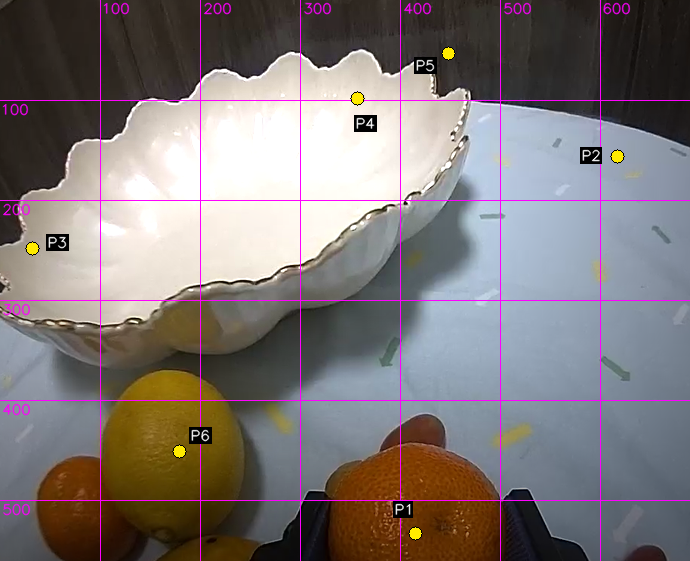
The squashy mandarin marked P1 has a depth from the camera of 3.4 inches.
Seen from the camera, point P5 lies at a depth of 18.3 inches.
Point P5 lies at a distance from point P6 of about 18.9 inches.
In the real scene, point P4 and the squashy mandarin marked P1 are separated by 11.6 inches, point to point.
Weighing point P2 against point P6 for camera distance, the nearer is point P6.
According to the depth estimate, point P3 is 9.8 inches from the camera.
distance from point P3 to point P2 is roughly 15.7 inches
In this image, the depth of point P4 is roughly 12.5 inches.
